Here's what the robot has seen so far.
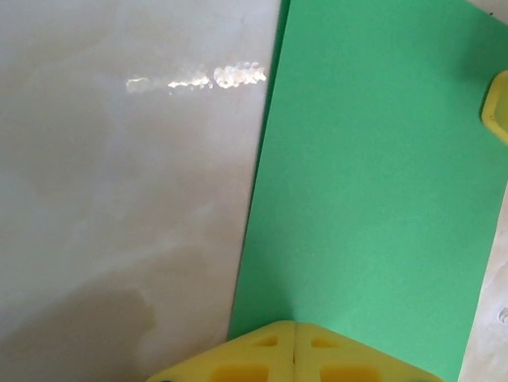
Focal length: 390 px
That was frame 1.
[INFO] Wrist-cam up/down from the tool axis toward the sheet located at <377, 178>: up
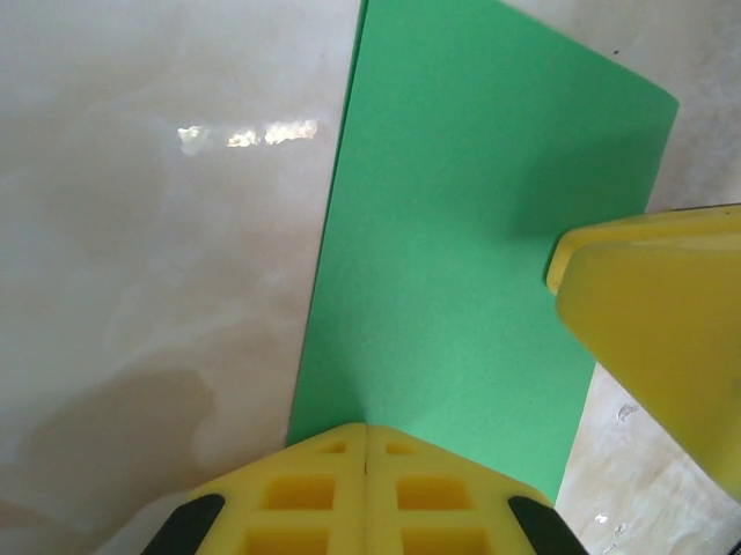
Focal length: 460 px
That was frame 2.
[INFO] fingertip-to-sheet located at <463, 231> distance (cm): 4.8
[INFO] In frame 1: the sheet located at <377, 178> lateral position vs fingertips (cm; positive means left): -2.0
